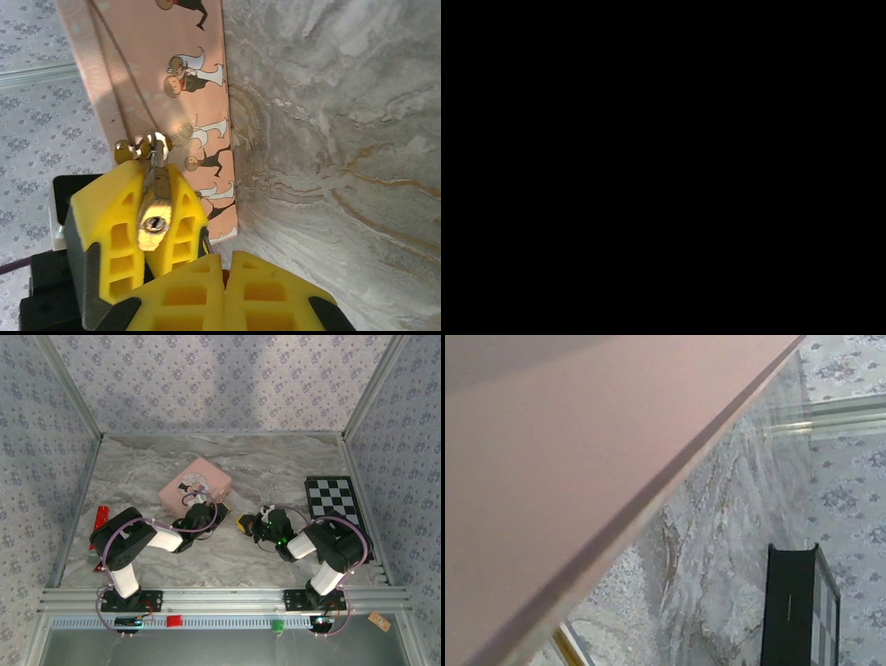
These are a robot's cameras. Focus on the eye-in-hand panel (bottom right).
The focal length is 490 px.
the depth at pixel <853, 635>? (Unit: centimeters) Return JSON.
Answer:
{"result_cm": 64.3}
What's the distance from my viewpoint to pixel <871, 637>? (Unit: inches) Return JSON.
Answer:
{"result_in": 25.0}
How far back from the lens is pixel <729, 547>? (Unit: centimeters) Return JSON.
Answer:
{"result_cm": 34.3}
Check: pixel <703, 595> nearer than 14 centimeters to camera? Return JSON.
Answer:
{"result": false}
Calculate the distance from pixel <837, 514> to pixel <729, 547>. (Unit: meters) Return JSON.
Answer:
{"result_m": 0.428}
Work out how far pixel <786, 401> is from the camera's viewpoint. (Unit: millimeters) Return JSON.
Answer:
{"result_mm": 544}
